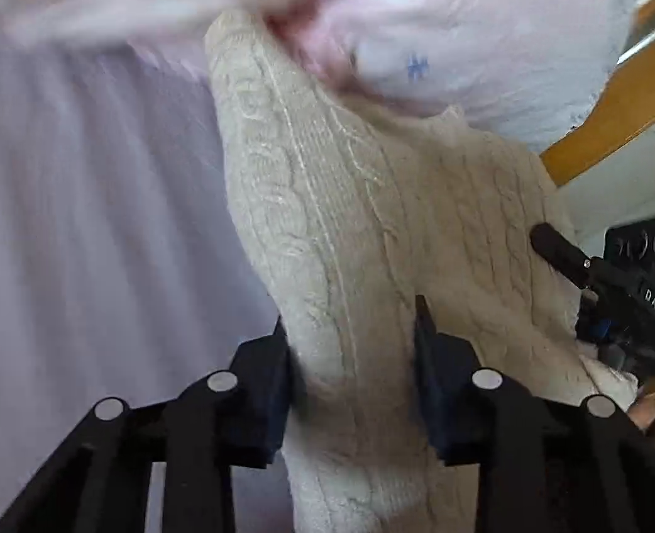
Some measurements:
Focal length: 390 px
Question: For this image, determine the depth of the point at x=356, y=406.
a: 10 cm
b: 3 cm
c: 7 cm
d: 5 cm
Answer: a

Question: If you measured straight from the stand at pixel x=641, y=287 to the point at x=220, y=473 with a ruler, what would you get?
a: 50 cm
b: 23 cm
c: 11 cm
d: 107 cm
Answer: b

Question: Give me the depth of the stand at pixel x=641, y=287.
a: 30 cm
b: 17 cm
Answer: b

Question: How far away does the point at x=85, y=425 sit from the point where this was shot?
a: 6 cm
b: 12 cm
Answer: a

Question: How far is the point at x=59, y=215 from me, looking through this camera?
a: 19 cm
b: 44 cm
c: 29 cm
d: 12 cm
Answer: d

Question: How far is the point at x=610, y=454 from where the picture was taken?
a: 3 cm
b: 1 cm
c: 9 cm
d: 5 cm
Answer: d

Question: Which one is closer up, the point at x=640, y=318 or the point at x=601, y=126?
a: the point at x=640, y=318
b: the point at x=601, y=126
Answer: a

